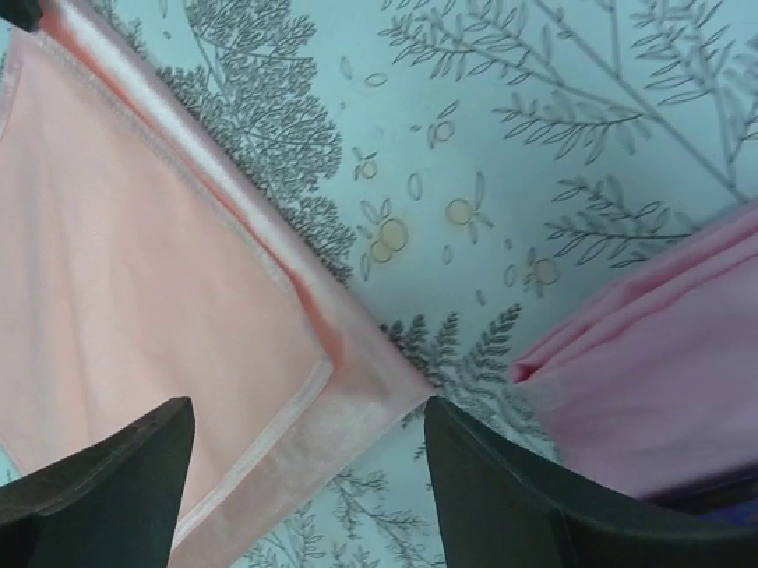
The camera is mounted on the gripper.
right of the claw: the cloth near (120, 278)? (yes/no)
no
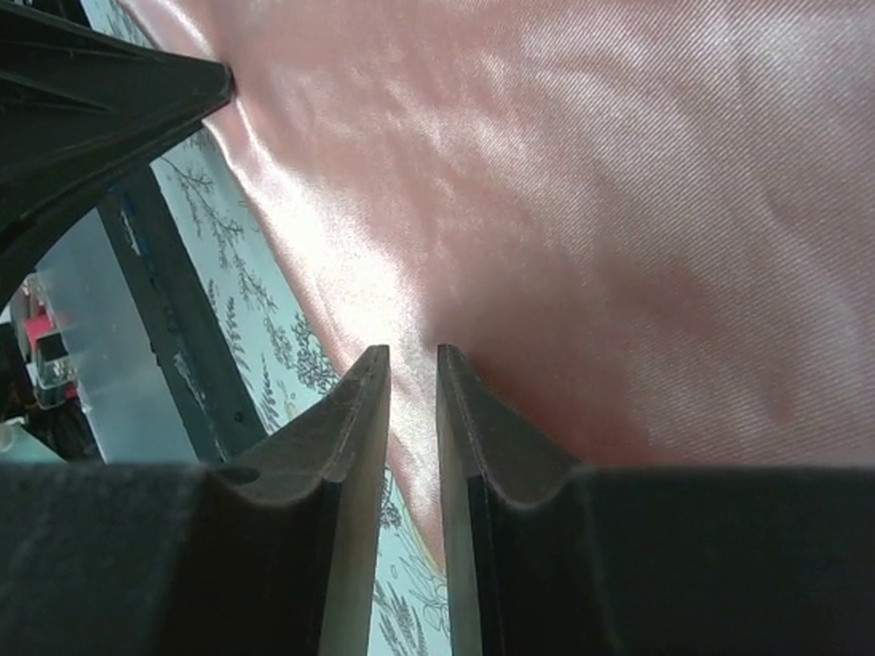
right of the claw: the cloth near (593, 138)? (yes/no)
yes
